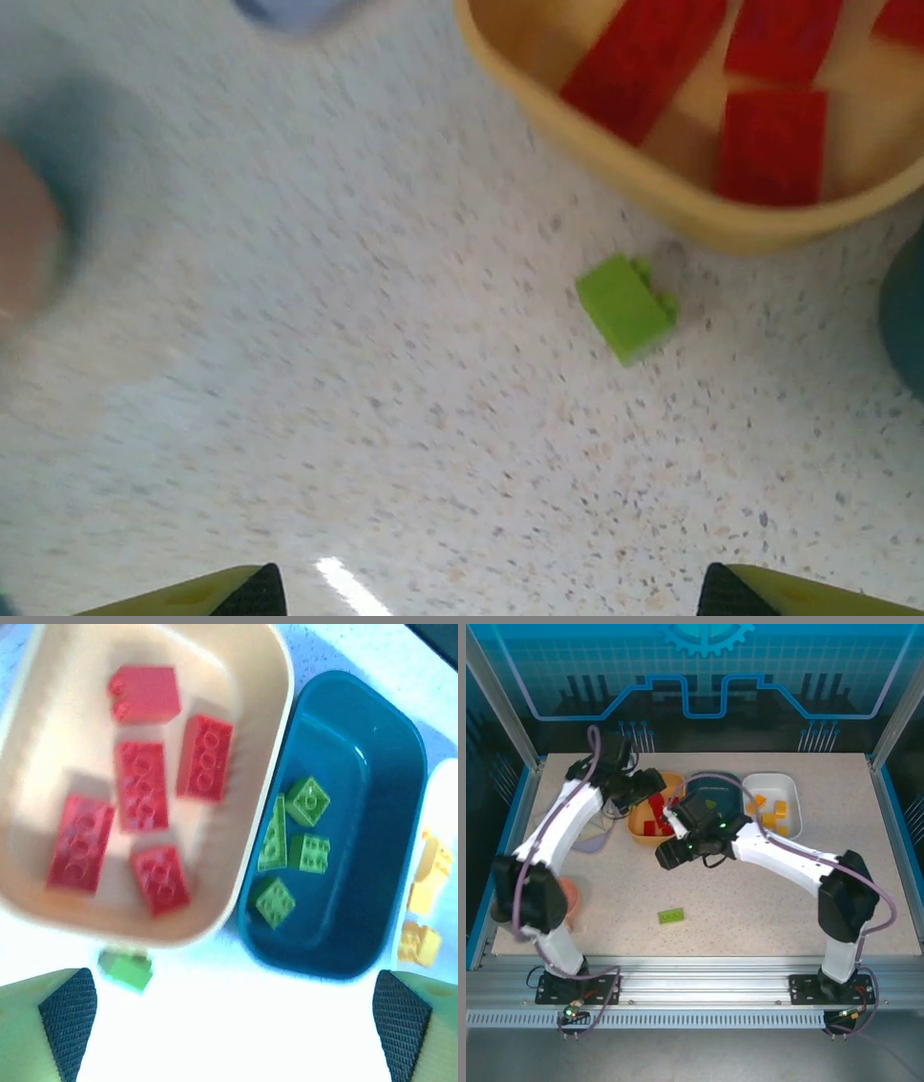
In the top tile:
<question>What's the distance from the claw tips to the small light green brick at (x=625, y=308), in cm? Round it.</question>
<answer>Approximately 13 centimetres</answer>
